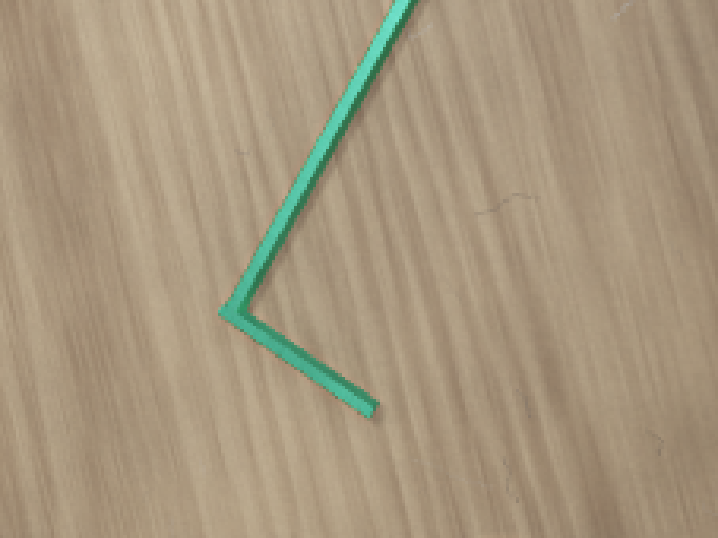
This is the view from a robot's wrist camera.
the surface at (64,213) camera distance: 15.3 cm
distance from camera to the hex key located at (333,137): 13.5 cm
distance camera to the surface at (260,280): 14.1 cm
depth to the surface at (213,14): 14.2 cm
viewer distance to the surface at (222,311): 14.2 cm
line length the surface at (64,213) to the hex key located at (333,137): 5.3 cm
